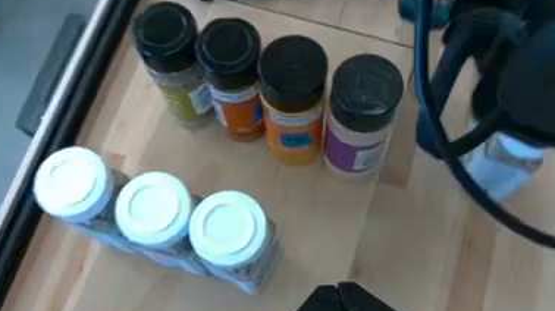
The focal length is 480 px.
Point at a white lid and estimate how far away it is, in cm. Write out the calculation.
Position in the image: (228, 219)
Edge pixels: (190, 228), (266, 228)
Size in the image = 266 − 190 = 76 px
True size ≈ 4.4 cm
Depth = focal length × true size / size in the image = 480 × 4.4 / 76 = 27.8 cm
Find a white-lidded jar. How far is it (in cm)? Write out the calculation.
Position in the image: (77, 184)
Edge pixels: (76, 226), (109, 167)
Size in the image = √((109 − 76)² + (226 − 167)²) = 68 px
True size ≈ 4.1 cm
Depth = focal length × true size / size in the image = 480 × 4.1 / 68 = 28.9 cm
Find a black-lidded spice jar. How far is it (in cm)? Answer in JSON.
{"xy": [228, 41], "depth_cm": 31.1}
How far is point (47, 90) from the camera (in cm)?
80.3
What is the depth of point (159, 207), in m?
0.280
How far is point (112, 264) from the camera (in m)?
0.380
